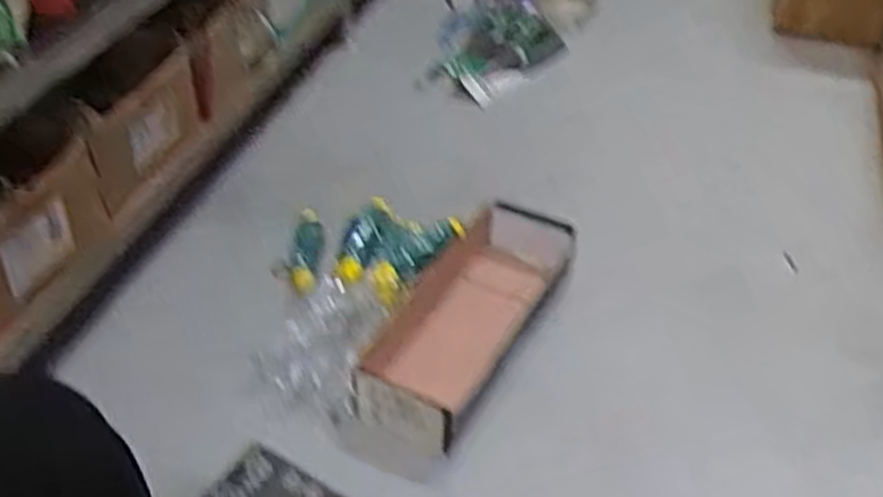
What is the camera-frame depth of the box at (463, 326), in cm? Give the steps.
Opposite edges: (530, 209), (386, 429)
Real size across the view ≈ 29.4 cm
Apparent size = √((530 - 386)² + (429 - 209)²) = 263 px
Focal length ≈ 900 px
Depth = focal length · real size / apparent size = 900 · 29.4 / 263 = 100.6 cm
